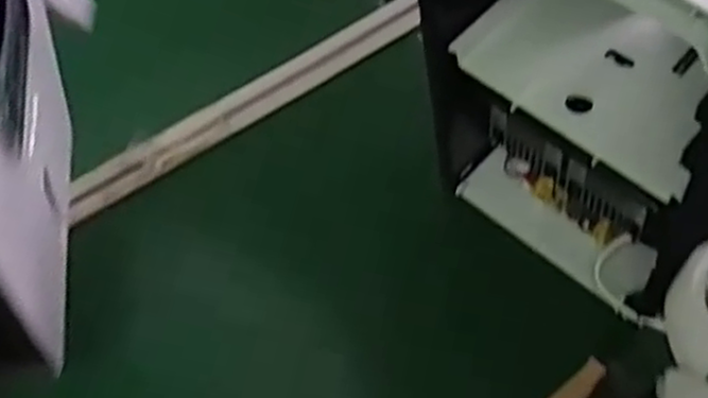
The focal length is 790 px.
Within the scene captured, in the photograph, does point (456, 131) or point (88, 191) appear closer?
point (456, 131)

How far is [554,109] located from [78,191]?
0.443 metres

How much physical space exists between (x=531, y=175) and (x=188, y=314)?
1.035 ft

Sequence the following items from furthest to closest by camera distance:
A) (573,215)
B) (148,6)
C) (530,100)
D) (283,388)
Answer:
1. (148,6)
2. (283,388)
3. (573,215)
4. (530,100)

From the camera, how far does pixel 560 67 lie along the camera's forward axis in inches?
19.79

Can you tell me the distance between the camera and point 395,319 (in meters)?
0.692

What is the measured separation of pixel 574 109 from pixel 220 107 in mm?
397

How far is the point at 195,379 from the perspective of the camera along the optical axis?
2.300 ft

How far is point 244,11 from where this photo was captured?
1054 millimetres

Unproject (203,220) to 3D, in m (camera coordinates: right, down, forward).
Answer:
(-0.129, 0.017, 0.729)

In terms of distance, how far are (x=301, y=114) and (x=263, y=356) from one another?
217 millimetres

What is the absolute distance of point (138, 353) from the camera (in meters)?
0.700

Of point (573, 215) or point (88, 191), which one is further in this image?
point (88, 191)

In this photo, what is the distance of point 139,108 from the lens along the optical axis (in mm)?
1043

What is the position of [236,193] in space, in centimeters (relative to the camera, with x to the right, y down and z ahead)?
(-10.2, -0.6, 73.3)

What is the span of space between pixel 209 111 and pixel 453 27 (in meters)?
0.336

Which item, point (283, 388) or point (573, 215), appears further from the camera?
point (283, 388)

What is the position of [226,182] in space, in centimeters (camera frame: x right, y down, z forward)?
(-11.1, -1.7, 73.5)

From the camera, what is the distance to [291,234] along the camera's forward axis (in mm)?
723

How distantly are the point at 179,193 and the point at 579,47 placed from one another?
389 millimetres

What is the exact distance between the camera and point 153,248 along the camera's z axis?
0.722 meters

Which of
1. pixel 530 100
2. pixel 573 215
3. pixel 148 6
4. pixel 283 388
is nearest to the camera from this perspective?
pixel 530 100

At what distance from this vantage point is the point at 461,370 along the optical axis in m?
0.665
